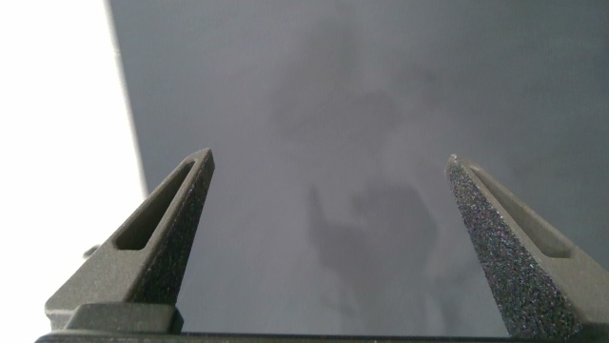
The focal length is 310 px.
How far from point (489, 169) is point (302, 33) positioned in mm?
233

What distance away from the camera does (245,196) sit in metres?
0.344

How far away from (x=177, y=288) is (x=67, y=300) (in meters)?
0.029

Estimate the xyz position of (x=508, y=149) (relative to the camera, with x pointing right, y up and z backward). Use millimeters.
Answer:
(193, 21, -289)

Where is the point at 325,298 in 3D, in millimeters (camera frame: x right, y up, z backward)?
(23, -135, -326)

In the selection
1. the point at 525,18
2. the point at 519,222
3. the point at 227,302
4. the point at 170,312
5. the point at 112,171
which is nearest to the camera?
the point at 170,312

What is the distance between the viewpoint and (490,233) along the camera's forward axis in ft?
0.312

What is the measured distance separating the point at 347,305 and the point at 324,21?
29.9 centimetres

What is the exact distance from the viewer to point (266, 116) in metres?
0.338

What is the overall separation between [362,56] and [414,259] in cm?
21.3

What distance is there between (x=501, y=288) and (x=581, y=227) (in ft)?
0.889

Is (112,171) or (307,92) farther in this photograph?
(112,171)

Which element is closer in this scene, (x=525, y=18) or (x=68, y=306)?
(x=68, y=306)

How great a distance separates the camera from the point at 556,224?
0.281 m

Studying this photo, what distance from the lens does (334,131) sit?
1.061 ft

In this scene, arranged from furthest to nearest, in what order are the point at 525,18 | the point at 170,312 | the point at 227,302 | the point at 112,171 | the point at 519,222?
the point at 112,171 > the point at 227,302 > the point at 525,18 > the point at 519,222 > the point at 170,312

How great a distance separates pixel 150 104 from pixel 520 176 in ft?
1.321

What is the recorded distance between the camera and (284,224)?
1.099ft

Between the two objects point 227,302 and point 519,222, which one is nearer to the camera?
point 519,222

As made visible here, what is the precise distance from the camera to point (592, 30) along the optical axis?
0.275 metres

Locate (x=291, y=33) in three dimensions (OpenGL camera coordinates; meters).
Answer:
(-0.014, 0.148, -0.331)

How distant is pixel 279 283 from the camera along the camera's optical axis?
33.6 centimetres

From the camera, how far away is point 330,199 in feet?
1.066
